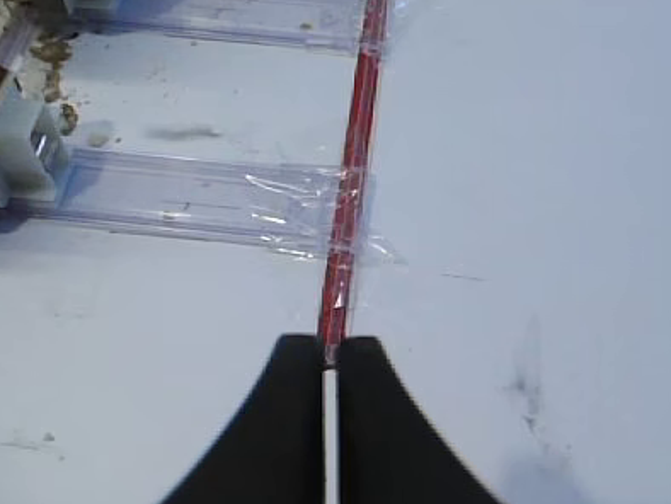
1. which is nearer, the point at (435,462) or the point at (462,79)
point at (435,462)
2. Estimate how far from the lens the point at (445,346) is. Use cm. Roughly is fine. Digits only.
31
3. Range to the point at (208,346)? Use cm. Roughly is fine. Digits only.
31
4. i need the depth for the point at (571,160)
Use cm. Roughly is fine. Digits only.
35
5. How far does the camera sit from the point at (537,166)? Use cm. Roughly is fine. Digits only.
35
